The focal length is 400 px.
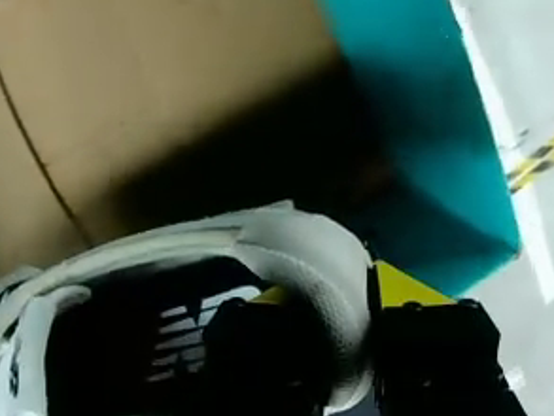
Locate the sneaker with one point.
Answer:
(127, 337)

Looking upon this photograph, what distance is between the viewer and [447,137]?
19.5 cm

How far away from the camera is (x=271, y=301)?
9.5cm

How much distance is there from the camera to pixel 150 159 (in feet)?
0.965

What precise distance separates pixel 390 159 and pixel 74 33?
0.884ft

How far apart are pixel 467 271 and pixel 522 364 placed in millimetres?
1758

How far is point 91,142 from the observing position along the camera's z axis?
0.944 ft

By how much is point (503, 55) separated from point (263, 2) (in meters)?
1.153

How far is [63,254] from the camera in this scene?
12.13 inches

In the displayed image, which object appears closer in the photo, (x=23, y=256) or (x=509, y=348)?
(x=23, y=256)

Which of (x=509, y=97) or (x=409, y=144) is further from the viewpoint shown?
(x=509, y=97)

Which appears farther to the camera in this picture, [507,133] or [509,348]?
[509,348]

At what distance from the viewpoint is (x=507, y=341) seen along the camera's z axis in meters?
1.404

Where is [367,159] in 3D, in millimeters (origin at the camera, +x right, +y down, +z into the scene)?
(71, -37, 307)

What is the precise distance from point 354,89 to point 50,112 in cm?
24.5

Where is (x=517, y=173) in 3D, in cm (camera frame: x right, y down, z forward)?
(81.8, -9.2, 119.8)

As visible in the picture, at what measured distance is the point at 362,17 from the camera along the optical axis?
21.5 centimetres

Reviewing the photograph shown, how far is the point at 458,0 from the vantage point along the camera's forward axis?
3.342 ft
